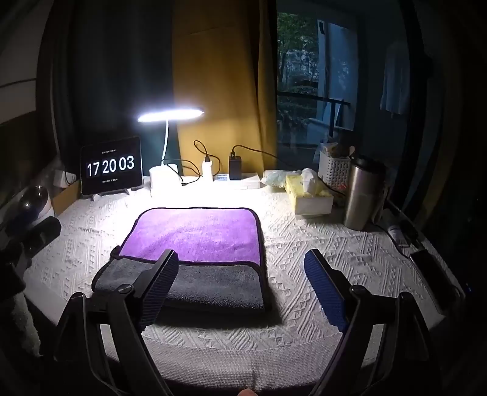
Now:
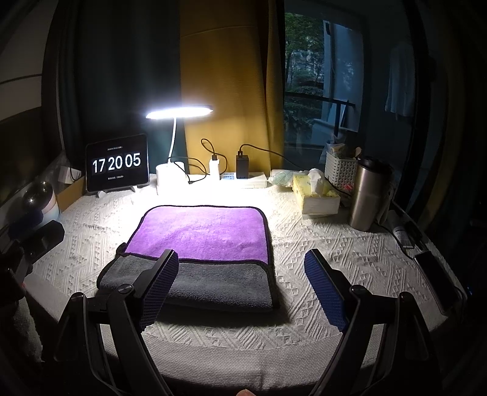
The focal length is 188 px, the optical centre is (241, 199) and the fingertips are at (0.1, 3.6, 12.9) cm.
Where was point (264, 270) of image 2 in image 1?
[256, 271]
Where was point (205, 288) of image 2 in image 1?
[197, 290]
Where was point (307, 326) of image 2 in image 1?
[300, 327]
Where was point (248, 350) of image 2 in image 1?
[241, 351]
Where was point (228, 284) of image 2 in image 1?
[220, 285]
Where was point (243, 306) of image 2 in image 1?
[234, 307]
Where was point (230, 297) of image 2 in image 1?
[222, 298]
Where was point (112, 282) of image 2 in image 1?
[107, 285]
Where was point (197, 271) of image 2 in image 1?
[190, 273]
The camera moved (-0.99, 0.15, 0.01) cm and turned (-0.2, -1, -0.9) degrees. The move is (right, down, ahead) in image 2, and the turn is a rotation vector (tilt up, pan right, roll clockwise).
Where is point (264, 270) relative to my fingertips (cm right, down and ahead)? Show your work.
Same point in image 1: (256, 271)
Lens distortion: small
With the camera's turn undone = (256, 271) rotated by (0.2, 1, 0.9) degrees = (258, 271)
Disparity in x = 258 - 264 = -6 px, too small to triangulate
Estimated depth: about 29.0 cm
Right of the camera: about 3.8 cm
Down from the camera: about 11.6 cm
From the fingertips = (right, down, depth) - fingertips = (3.8, 11.6, 29.0) - (0.1, 3.6, 12.9) = (3.7, 8.0, 16.1) cm
Is that point where the fingertips would close? no
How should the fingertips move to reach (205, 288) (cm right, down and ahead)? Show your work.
Same point in image 1: (197, 290)
Lens distortion: too large to triangulate
Estimated depth: about 24.9 cm
Right of the camera: about -5.2 cm
Down from the camera: about 13.1 cm
From the fingertips = (right, down, depth) - fingertips = (-5.2, 13.1, 24.9) - (0.1, 3.6, 12.9) = (-5.3, 9.5, 12.0) cm
Is that point where the fingertips would close? no
